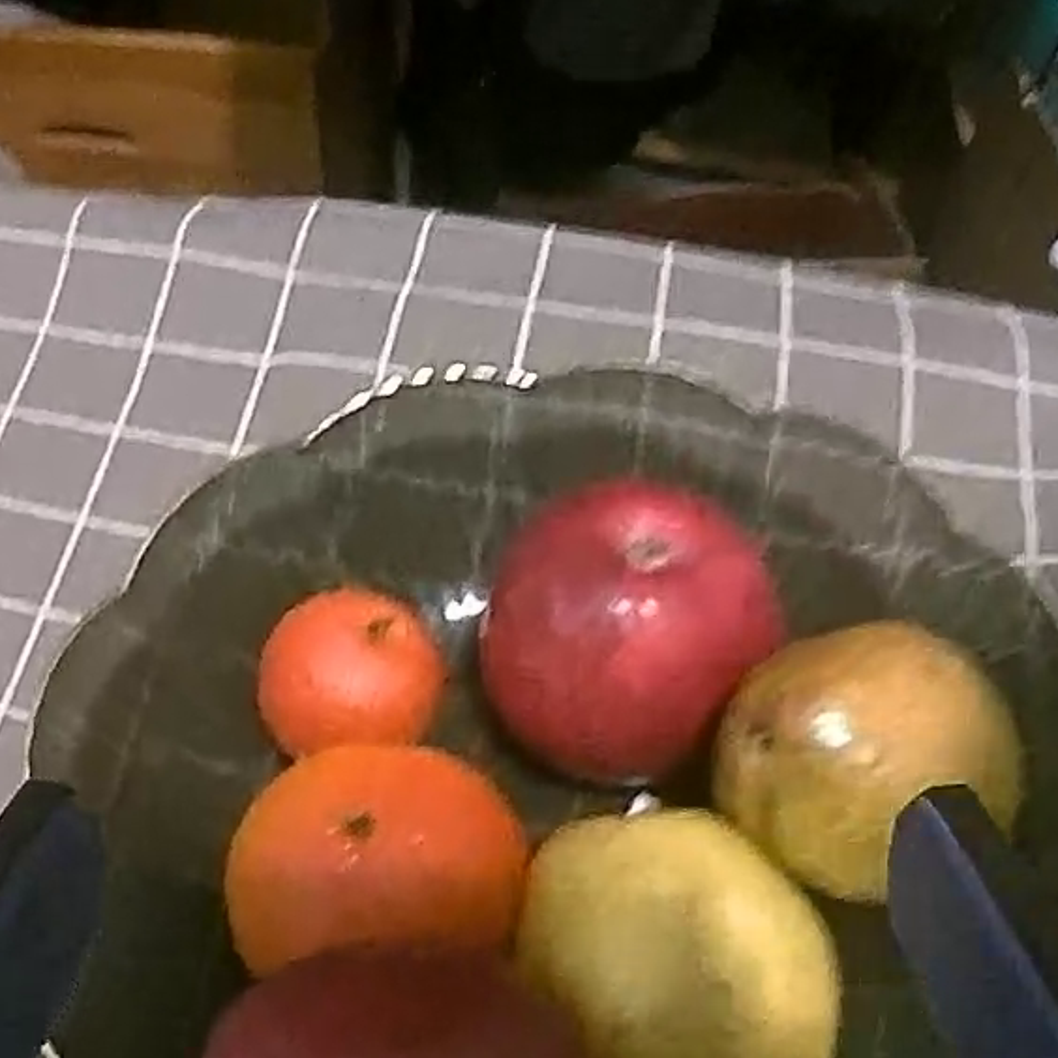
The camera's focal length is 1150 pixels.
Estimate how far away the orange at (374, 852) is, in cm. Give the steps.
Real span ≈ 6.2 cm
Endpoints: (225, 869), (524, 836)
Apparent span = √((524 − 225)² + (869 − 836)²) = 301 px
Depth = focal length × real span ÷ apparent span = 1150 × 6.2 ÷ 301 = 23.7 cm
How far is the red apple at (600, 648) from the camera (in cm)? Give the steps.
Real span ≈ 7.1 cm
Endpoints: (523, 743), (716, 506)
Apparent span = √((716 − 523)² + (743 − 506)²) = 306 px
Depth = focal length × real span ÷ apparent span = 1150 × 7.1 ÷ 306 = 26.7 cm
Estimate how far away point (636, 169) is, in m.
0.834
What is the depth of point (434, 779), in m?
0.234
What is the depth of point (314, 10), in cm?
73.9
